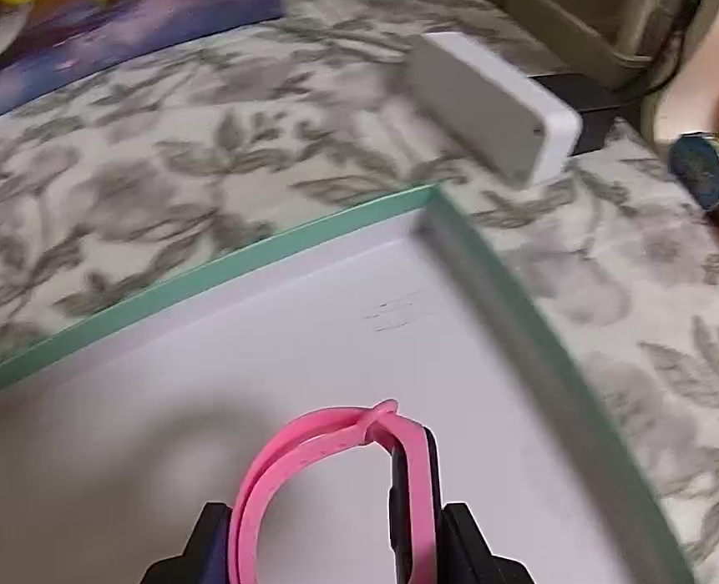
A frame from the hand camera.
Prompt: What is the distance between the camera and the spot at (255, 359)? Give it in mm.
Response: The camera is separated from the spot at (255, 359) by 214mm.

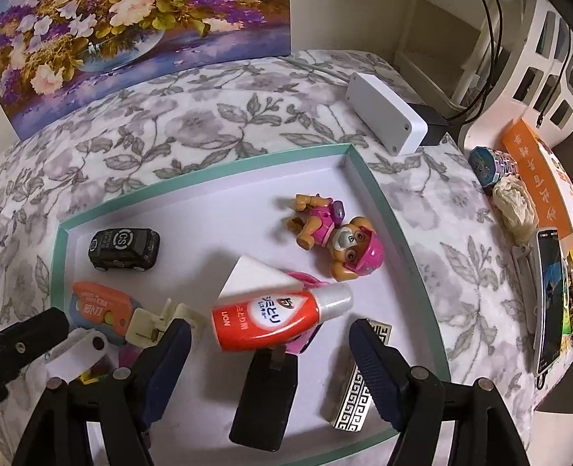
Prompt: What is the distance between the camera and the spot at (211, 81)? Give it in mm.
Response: The camera is separated from the spot at (211, 81) by 312mm.

